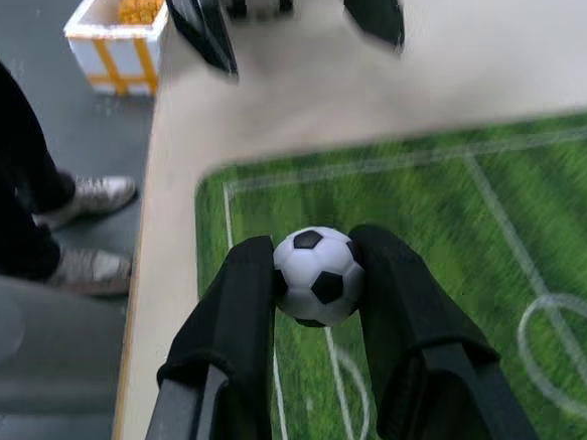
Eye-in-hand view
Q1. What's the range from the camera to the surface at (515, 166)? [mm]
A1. 176 mm.

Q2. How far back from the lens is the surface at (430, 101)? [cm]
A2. 21 cm.

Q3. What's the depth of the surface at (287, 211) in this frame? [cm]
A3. 17 cm.

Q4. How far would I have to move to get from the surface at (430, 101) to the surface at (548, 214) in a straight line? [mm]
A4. 82 mm.

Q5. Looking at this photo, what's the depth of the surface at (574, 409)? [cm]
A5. 12 cm.

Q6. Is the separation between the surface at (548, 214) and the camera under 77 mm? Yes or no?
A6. No.

